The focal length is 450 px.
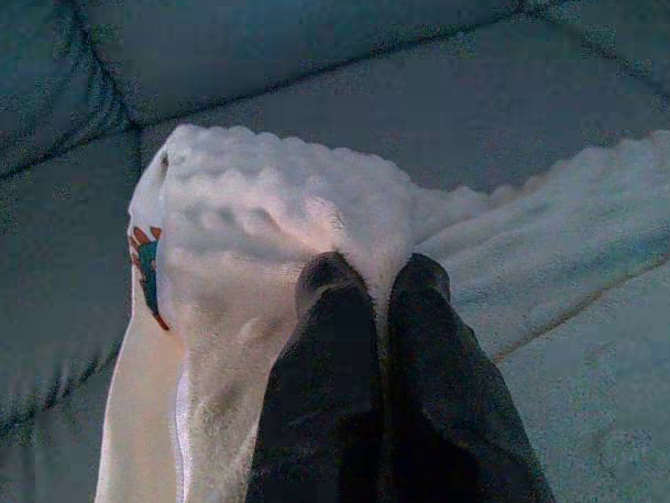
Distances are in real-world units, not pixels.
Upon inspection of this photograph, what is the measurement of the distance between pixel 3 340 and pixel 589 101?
0.576 meters

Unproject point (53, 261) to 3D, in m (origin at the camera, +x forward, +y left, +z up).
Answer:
(0.417, 0.262, -0.009)

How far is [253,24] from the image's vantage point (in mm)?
495

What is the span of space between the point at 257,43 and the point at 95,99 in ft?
0.638

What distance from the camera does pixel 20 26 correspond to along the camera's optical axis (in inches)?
18.01

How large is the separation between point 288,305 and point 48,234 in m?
0.428

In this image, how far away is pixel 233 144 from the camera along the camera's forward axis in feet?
0.524

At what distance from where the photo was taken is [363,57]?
54.0 cm

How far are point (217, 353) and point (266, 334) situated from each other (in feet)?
0.038

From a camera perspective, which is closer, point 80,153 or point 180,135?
point 180,135

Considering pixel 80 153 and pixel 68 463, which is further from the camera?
pixel 80 153

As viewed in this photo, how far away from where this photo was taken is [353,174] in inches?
5.13

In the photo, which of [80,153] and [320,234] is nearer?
[320,234]

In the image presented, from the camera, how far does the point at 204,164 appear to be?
153mm

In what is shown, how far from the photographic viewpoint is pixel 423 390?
60 mm

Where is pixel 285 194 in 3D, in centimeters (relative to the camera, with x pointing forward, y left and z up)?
(12.0, 1.3, 1.5)

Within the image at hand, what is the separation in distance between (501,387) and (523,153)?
0.396m

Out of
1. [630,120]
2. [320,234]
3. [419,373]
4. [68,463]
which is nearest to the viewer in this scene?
[419,373]

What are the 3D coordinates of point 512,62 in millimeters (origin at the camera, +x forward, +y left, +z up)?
(495, -196, 209)

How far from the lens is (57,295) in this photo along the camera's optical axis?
1.293ft

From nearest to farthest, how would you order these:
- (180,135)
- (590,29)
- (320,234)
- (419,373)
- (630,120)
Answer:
(419,373)
(320,234)
(180,135)
(630,120)
(590,29)

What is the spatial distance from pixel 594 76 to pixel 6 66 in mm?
607

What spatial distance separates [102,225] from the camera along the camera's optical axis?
1.436 feet
